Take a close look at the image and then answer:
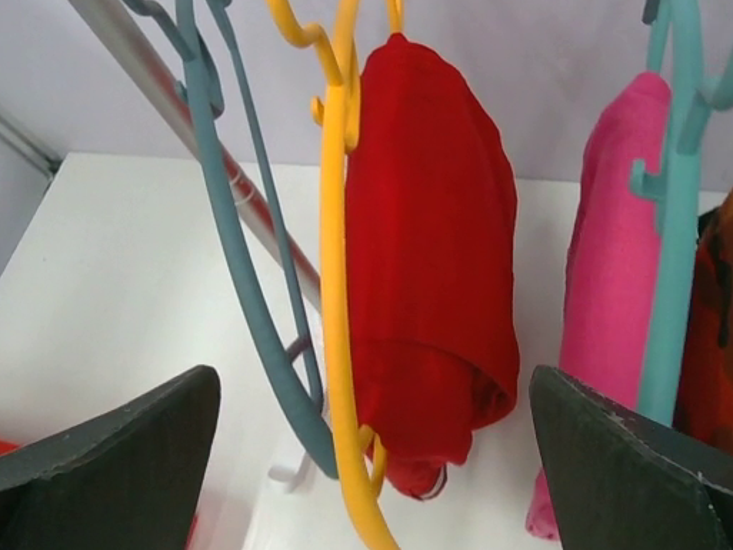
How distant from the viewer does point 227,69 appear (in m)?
0.62

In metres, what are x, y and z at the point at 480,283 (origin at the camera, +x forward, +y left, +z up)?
(0.322, -0.066, -0.005)

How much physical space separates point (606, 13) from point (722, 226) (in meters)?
0.23

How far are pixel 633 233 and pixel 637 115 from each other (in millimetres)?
76

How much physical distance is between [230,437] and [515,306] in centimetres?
33.5

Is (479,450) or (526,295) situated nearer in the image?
(479,450)

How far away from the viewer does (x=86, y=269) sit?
76.6 centimetres

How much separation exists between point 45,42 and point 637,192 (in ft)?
2.26

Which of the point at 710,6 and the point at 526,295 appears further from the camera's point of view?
the point at 526,295

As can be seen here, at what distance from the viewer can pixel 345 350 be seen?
0.720 ft

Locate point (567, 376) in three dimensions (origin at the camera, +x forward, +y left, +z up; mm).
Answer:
(129, -47, -24)

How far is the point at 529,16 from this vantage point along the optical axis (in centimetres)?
46.9

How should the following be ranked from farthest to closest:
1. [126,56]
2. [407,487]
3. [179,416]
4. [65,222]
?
[65,222] → [407,487] → [126,56] → [179,416]

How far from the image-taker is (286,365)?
23.4 centimetres

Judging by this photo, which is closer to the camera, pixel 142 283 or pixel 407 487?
pixel 407 487

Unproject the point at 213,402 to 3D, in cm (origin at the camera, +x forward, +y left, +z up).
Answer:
(14.4, 3.9, -3.3)

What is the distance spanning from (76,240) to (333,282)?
69.7 cm

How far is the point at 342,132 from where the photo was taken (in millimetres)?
238

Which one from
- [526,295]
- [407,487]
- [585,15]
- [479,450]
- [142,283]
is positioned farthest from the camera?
[142,283]

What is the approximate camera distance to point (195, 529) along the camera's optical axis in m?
0.56

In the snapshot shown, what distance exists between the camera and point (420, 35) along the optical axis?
0.51m

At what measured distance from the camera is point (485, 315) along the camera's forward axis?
12.57 inches

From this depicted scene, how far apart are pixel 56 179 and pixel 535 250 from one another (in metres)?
0.71
